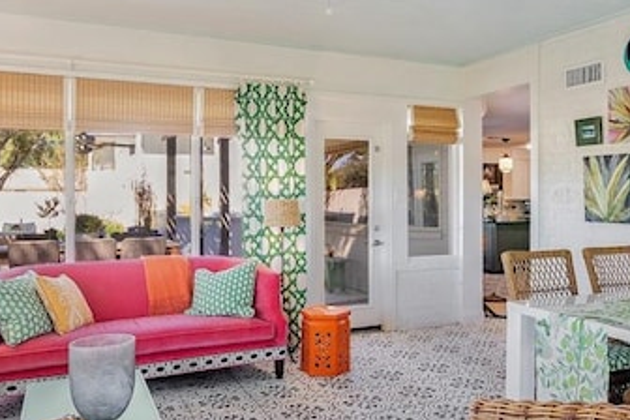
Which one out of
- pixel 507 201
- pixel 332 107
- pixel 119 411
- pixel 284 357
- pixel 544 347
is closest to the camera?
pixel 119 411

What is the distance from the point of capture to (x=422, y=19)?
14.8ft

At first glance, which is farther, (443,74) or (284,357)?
(443,74)

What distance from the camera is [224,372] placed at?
14.7ft

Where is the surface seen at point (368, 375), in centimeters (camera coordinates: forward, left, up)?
(432, -40, -123)

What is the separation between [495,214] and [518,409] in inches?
349

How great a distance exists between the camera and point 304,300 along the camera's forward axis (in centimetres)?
533

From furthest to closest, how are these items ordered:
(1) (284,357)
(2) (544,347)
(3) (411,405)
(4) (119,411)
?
(1) (284,357), (3) (411,405), (2) (544,347), (4) (119,411)

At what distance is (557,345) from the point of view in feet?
8.98

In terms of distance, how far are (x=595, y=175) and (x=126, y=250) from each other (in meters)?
3.90

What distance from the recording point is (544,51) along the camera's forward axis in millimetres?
5041

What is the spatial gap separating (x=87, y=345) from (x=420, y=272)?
163 inches

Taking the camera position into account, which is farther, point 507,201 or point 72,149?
point 507,201

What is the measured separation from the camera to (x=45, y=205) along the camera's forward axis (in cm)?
481

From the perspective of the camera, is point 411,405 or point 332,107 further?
point 332,107

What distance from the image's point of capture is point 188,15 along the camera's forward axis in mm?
4472

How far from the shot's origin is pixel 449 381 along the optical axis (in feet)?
13.6

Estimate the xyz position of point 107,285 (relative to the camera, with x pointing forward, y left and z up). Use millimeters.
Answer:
(4294, 1485, -546)

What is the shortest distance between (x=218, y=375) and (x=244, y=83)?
2472 millimetres

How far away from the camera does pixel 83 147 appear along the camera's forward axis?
4876 mm

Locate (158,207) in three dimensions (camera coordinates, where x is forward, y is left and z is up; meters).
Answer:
(5.15, 1.35, 0.03)

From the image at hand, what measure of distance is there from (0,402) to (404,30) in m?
4.01

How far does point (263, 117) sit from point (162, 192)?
110cm
